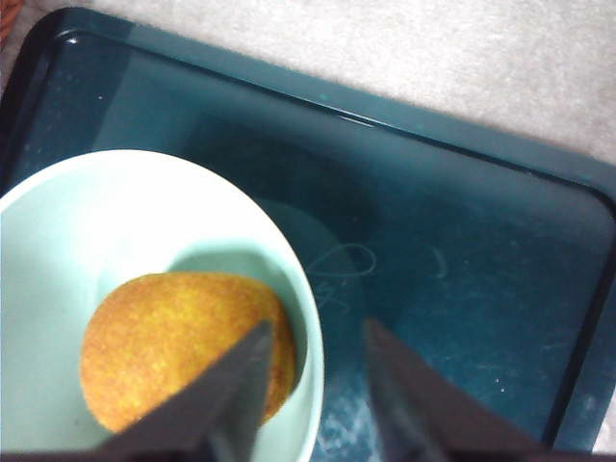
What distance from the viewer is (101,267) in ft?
0.555

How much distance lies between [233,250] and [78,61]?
0.120 m

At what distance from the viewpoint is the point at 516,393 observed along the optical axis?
0.154m

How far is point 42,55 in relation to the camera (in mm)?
199

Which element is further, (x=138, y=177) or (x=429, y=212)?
(x=429, y=212)

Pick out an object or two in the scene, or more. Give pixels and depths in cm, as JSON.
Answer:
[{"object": "yellow-orange fruit", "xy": [172, 346], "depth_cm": 12.9}, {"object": "bowl", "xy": [58, 249], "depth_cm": 15.5}]

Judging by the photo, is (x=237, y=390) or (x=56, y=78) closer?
(x=237, y=390)

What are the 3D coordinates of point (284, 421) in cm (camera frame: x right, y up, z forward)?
(-0.9, -5.7, 12.9)

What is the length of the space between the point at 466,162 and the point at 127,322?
13.0cm

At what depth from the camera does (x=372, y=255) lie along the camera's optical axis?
0.547 feet

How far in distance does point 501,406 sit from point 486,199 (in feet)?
0.243

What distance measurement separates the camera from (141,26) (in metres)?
0.189

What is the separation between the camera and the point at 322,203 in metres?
0.172

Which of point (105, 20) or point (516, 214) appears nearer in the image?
point (516, 214)

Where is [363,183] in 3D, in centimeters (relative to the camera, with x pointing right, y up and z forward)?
(1.9, 1.8, 17.0)

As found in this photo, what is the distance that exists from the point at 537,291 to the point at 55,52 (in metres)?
0.227

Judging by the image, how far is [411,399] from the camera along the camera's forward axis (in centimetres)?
7.9

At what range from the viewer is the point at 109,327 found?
0.138 meters
